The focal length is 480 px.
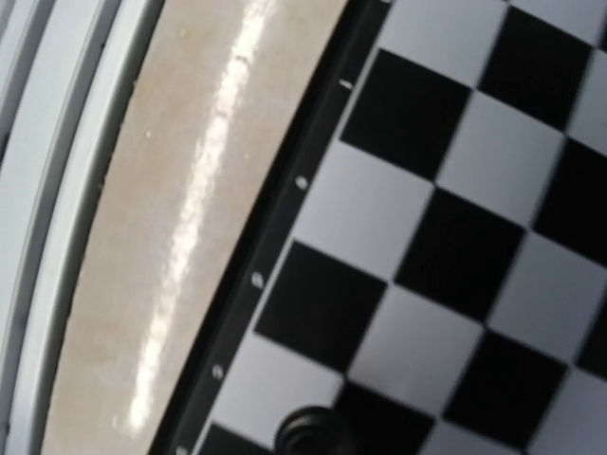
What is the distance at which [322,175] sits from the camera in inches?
5.61

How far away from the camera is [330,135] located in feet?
0.466

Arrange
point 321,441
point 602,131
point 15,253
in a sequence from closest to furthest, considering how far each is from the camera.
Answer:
point 321,441 < point 602,131 < point 15,253

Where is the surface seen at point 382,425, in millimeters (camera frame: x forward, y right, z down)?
(141, 26, 61)

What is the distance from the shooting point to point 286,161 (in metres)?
0.144

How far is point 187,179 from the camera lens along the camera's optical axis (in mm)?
163

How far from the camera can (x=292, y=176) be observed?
0.470ft

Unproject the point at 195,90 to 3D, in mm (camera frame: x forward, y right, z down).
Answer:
(163, -36, -48)

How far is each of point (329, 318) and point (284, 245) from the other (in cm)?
2.6

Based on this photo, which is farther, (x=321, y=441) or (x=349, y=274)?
(x=349, y=274)

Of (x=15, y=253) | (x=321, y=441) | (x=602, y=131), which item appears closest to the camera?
(x=321, y=441)

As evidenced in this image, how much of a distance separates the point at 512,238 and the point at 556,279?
19mm

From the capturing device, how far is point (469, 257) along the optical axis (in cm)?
13.8

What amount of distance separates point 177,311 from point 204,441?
4.5cm

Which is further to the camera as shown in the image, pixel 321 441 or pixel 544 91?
pixel 544 91

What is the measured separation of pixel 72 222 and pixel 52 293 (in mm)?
28

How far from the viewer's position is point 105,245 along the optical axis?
0.166 m

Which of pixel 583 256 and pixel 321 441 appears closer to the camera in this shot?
pixel 321 441

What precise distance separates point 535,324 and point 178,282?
0.117m

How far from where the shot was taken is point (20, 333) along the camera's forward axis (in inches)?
6.69

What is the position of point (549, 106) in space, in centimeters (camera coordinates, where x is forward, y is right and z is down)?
(13.6, 7.7, -3.7)

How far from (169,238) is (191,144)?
0.109 ft

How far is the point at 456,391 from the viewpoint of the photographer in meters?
0.139
